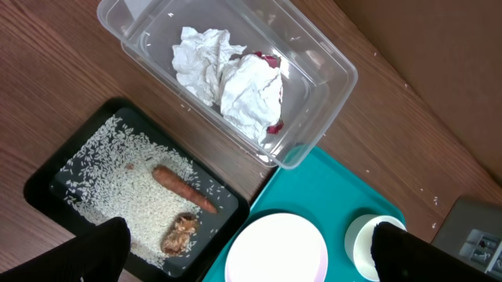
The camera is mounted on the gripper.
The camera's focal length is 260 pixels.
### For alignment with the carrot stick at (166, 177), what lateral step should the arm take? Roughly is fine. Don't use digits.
thirteen centimetres left

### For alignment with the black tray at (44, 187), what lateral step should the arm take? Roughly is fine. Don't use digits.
thirty centimetres left

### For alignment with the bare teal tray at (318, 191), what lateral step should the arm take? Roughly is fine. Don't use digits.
twelve centimetres right

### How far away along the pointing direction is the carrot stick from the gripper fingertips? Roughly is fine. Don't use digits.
twenty-five centimetres

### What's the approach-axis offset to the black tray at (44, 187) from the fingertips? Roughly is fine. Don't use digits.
twenty-two centimetres

